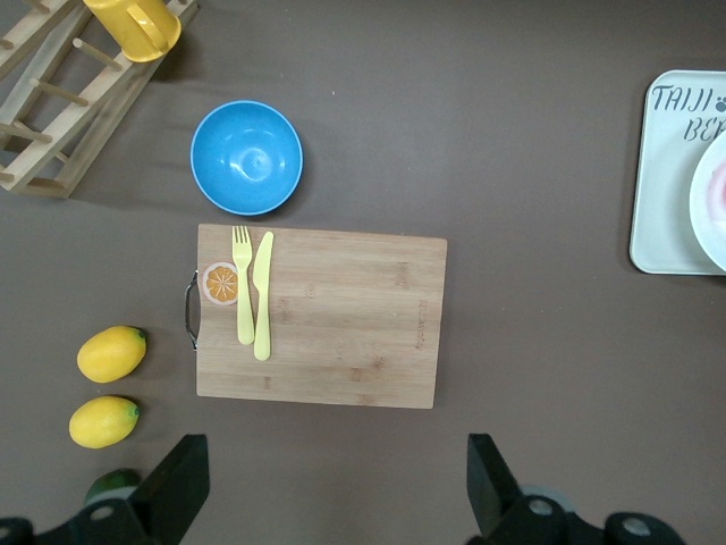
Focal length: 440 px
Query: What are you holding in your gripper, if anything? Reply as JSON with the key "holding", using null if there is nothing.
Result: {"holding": null}
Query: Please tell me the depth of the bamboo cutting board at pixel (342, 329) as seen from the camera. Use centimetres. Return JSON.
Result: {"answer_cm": 59.6}
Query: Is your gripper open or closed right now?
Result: Wide open
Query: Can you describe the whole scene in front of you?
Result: I'm looking down at a grey surface with a wooden cutting board in the middle, holding a yellow-handled fork and knife and what looks like an orange slice. A blue bowl sits above the board, two lemons and a partly hidden dark green object are to the left, and a yellow mug is on a wooden rack at the top left. On the right is a pale tray with lettering and a white round dish on it.
